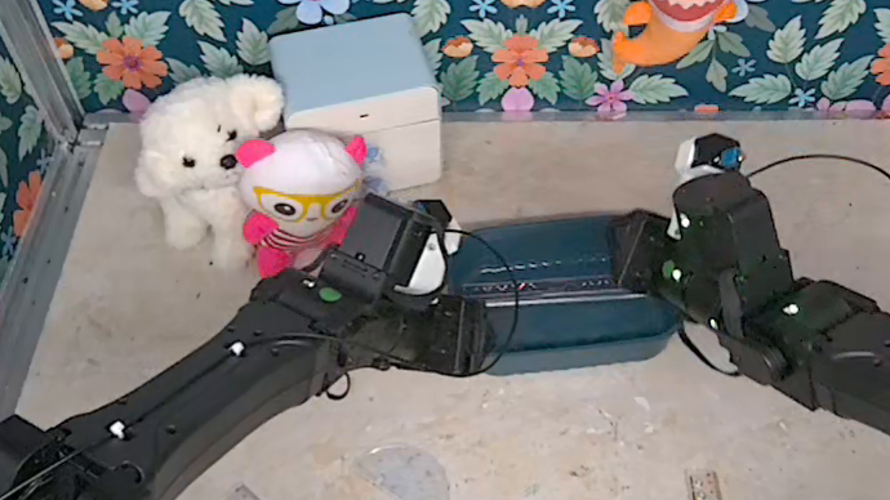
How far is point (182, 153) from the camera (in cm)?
95.2
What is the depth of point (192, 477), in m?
0.531
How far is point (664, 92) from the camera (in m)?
1.242
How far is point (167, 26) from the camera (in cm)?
115.7
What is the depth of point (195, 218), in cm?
106.0
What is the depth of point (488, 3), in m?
1.139
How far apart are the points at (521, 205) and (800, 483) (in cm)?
43.4
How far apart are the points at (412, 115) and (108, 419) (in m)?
0.622
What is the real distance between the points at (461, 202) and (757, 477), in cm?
45.8
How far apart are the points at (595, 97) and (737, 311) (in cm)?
62.4
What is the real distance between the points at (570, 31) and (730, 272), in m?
0.570
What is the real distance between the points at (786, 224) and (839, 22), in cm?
26.3
